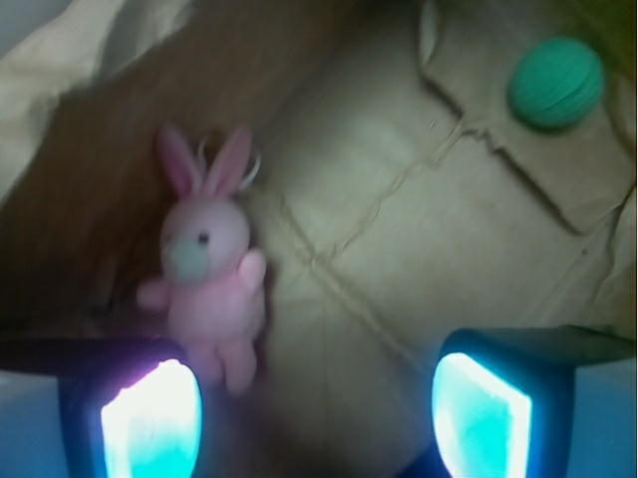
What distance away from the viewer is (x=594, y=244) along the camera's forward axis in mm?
157

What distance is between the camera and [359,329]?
0.549 ft

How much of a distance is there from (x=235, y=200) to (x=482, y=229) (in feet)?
0.425

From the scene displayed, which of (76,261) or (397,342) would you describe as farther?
(397,342)

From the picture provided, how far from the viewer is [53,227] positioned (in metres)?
0.116

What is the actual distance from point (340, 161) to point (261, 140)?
0.147 ft

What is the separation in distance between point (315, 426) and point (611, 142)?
0.712 ft

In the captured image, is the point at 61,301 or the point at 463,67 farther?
the point at 463,67

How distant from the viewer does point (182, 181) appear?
0.151 meters

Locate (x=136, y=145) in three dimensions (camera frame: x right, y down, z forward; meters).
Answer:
(-0.069, -0.041, 0.134)

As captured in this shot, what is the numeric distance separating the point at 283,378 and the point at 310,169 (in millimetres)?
112

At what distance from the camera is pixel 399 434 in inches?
6.17

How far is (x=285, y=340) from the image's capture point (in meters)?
0.172

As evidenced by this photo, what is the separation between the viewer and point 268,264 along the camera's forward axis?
0.575ft

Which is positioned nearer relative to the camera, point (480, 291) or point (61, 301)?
point (61, 301)

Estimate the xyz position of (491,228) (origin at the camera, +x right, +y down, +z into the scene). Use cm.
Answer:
(9.8, -0.8, 16.7)

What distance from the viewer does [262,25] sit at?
0.142 meters

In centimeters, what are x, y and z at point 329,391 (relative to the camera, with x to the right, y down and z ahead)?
(1.4, 7.5, 16.5)

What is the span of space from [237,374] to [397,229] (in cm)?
10.7

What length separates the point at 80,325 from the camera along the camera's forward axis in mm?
144
